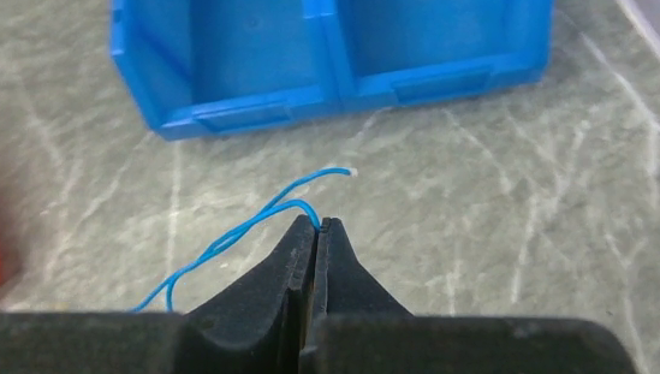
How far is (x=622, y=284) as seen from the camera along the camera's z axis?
0.37 meters

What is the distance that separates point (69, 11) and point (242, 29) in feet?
0.63

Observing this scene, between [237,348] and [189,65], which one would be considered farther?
[189,65]

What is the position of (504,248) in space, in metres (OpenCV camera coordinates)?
(0.132, 0.046, 0.394)

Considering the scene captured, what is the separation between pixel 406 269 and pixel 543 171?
0.13m

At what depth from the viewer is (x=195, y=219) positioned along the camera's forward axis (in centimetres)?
44.3

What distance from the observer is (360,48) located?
45.0 centimetres

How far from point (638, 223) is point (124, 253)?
409mm

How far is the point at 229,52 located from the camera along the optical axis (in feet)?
1.55

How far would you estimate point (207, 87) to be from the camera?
0.47m

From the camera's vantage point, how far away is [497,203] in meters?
0.40

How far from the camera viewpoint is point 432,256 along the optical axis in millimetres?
401

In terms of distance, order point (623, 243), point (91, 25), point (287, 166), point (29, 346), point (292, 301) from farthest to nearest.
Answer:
point (91, 25) > point (287, 166) > point (623, 243) > point (292, 301) > point (29, 346)

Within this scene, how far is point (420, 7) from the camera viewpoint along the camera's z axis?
45.1cm

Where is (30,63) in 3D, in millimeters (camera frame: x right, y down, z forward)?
(-297, -123, 514)

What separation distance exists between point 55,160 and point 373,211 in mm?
297

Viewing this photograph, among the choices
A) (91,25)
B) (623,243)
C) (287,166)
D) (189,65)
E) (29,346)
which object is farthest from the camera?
(91,25)

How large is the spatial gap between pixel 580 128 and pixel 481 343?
0.42 m

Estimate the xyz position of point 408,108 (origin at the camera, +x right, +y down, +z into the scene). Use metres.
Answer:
(0.065, -0.066, 0.434)

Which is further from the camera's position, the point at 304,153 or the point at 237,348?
the point at 304,153

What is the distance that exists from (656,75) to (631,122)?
0.05 metres

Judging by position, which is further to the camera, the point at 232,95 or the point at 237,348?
the point at 232,95

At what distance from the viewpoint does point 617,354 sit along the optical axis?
0.03 meters
